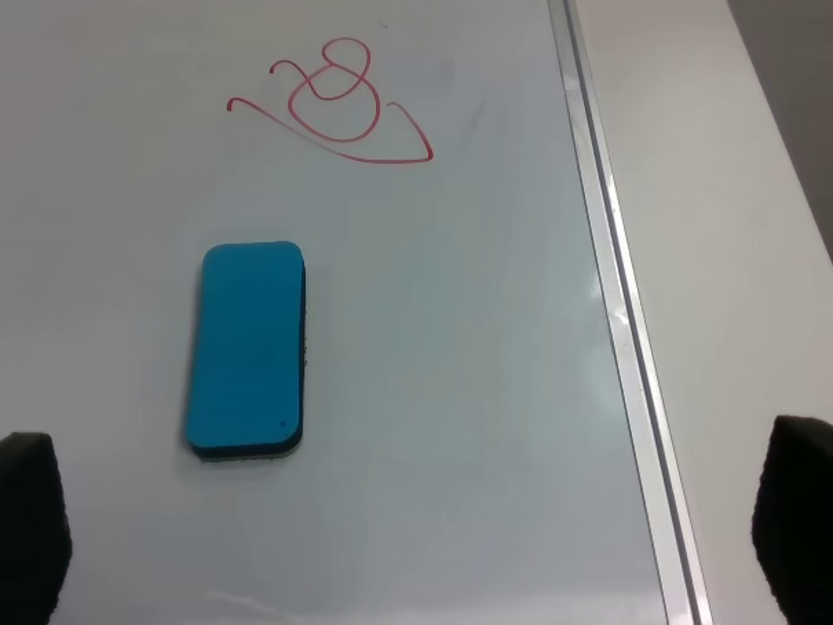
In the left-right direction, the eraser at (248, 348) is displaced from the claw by 7.2 cm left.
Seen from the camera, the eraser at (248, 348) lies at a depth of 45.0 cm.
